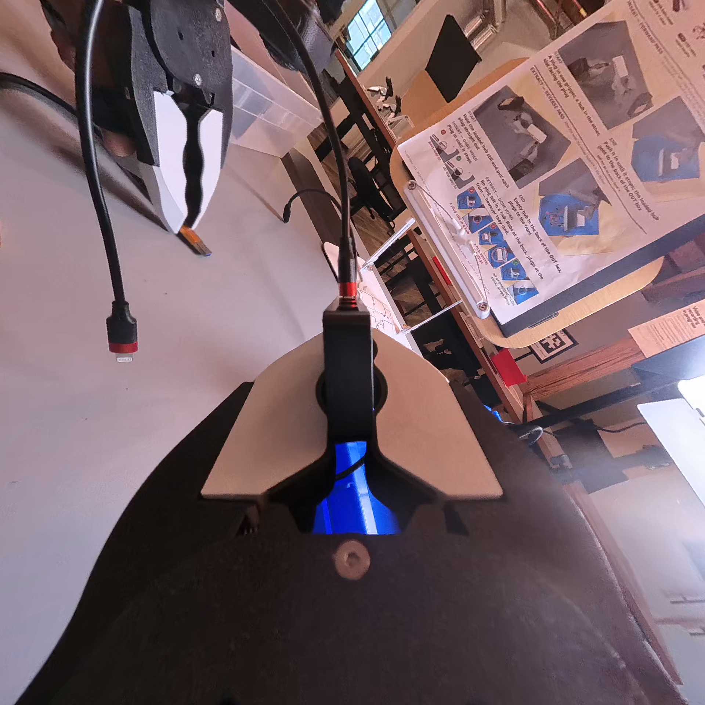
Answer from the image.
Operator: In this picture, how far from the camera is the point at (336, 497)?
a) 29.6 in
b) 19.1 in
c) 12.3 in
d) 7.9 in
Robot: d)
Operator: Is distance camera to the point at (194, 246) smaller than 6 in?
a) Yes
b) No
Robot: b)
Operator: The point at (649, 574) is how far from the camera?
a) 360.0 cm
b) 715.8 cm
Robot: a)
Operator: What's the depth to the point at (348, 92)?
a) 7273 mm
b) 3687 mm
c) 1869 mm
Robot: c)
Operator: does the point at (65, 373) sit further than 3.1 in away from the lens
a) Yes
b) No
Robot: a)
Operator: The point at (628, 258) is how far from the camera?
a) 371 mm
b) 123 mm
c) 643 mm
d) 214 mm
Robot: a)
